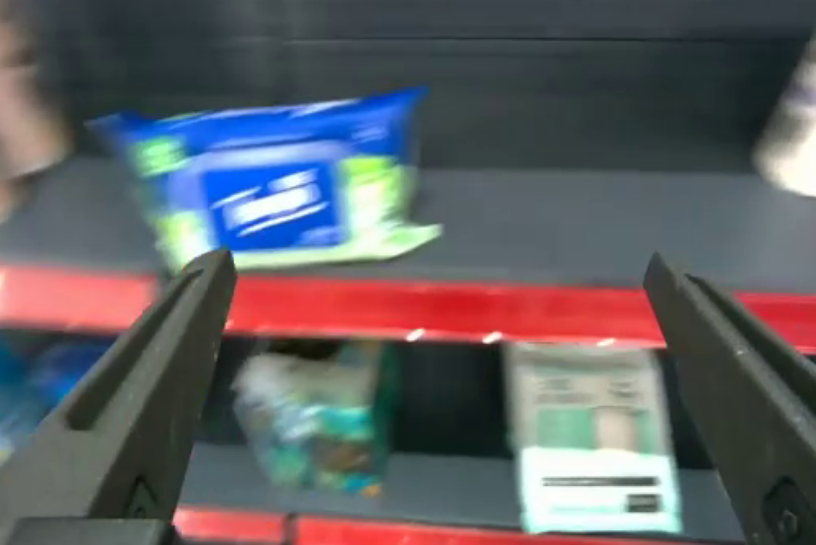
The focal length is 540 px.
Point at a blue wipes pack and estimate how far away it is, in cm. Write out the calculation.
Pixel: (273, 175)
Opposite edges: (260, 108), (273, 265)
Apparent span = √((273 - 260)² + (265 - 108)²) = 158 px
Actual span ≈ 10.6 cm
Distance = focal length · actual span / apparent span = 540 · 10.6 / 158 = 36.2 cm
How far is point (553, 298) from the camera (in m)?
0.358
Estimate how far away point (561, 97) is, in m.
0.549
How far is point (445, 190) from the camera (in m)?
0.436
